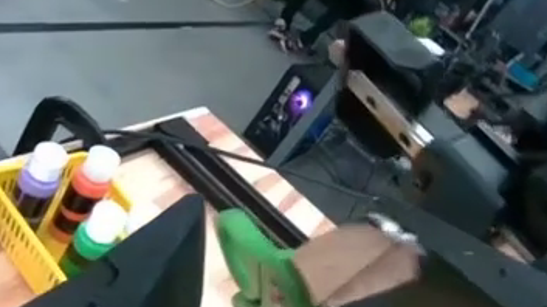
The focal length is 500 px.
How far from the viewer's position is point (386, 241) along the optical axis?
3.61 inches

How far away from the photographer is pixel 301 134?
6.674 feet

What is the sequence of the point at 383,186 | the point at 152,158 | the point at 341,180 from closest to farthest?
the point at 152,158, the point at 341,180, the point at 383,186

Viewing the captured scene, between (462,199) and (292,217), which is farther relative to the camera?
(292,217)

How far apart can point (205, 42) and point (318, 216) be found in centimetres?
292.6

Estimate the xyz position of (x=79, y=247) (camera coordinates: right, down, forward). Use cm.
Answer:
(-15.4, 7.4, 39.4)

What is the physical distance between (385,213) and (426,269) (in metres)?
0.018

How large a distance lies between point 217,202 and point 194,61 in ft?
8.711

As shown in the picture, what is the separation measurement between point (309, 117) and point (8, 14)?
5.143ft

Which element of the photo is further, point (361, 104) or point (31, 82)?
point (31, 82)

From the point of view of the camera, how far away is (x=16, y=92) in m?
1.958

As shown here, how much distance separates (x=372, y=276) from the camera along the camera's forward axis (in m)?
0.095

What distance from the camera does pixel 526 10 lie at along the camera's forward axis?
9.059 feet

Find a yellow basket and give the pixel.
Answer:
[36, 227]

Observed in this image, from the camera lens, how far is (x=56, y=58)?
231.3 centimetres

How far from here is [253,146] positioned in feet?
8.701

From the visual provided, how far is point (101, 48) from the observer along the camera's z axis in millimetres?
2625

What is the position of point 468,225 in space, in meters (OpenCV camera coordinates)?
(0.056, 0.021, 0.148)
